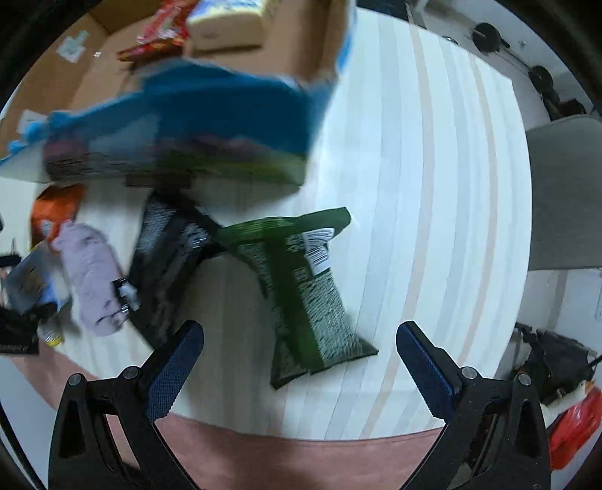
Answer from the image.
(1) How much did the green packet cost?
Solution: I can't tell its price from the photo.
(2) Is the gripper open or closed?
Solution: The gripper is open.
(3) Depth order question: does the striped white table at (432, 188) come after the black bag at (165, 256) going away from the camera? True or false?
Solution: True.
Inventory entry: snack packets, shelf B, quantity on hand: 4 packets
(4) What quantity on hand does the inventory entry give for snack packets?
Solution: The entry gives 4 packets.
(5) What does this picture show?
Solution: A robot gripper is held over a striped table with several packets, a soft purple-grey item and an open cardboard box on it.
